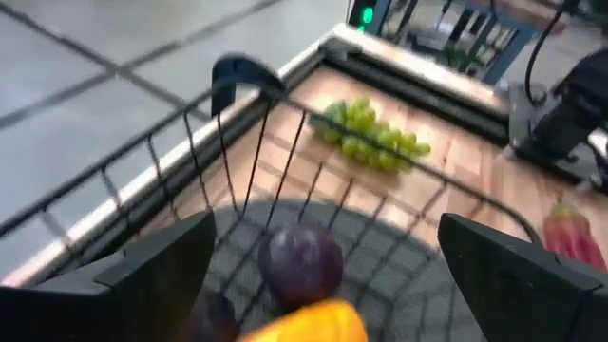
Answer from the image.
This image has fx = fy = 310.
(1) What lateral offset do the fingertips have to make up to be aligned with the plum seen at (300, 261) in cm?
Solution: Left: 1.4 centimetres
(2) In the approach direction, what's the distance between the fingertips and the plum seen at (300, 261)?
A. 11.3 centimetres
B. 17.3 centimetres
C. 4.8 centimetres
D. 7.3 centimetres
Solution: D. 7.3 centimetres
